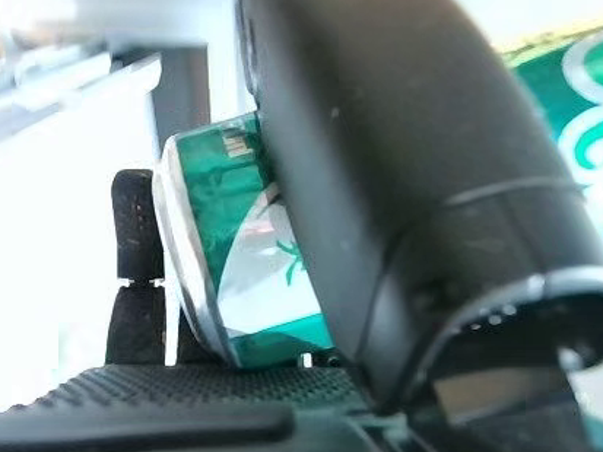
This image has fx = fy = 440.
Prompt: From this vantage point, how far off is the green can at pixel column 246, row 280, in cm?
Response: 8.3 centimeters

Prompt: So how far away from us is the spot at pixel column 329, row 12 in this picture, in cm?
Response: 6.3 centimeters

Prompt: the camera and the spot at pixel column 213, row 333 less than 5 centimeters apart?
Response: no

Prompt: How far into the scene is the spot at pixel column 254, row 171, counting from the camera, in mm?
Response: 83 millimeters

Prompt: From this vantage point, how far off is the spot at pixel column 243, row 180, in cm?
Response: 8.3 centimeters

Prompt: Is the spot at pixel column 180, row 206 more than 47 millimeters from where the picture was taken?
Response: yes

